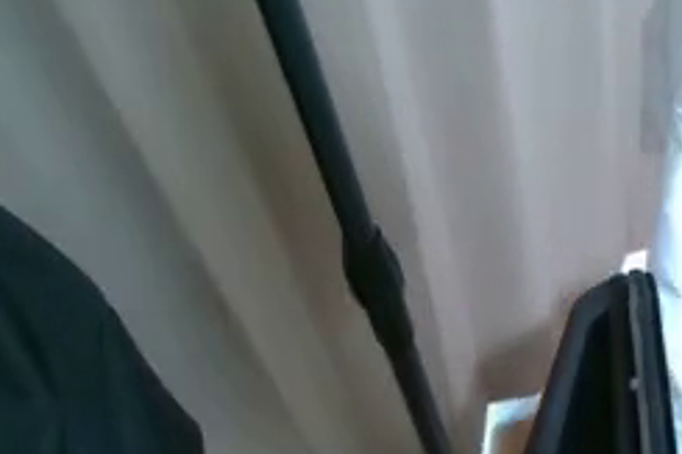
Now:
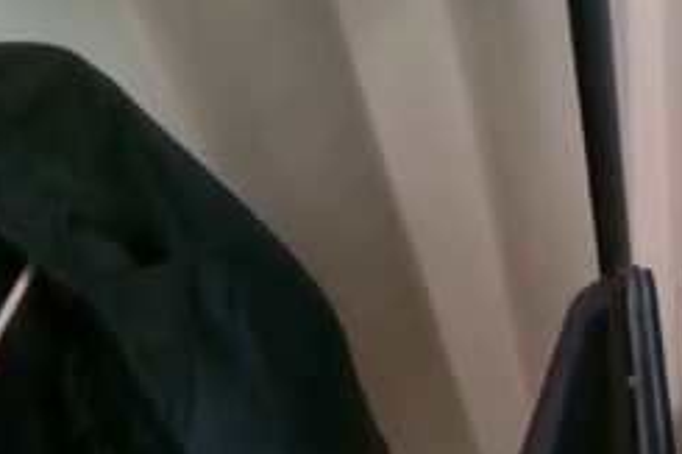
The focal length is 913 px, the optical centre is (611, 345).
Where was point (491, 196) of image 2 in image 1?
[258, 166]
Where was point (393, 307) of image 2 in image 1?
[166, 291]
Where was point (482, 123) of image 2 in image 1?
[235, 91]
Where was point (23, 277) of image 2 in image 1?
out of view
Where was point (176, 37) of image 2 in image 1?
out of view
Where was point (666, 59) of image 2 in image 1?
[422, 12]
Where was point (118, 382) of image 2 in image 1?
out of view
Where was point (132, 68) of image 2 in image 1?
out of view
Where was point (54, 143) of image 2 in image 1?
out of view
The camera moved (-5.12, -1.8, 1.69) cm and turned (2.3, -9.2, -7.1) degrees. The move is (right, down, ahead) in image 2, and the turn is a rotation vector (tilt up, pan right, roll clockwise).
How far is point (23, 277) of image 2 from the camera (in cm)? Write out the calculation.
In image 1: out of view, so can't triangulate
Depth ≈ 36.1 cm
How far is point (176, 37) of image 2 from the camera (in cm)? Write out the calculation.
In image 1: out of view, so can't triangulate
Depth ≈ 55.9 cm
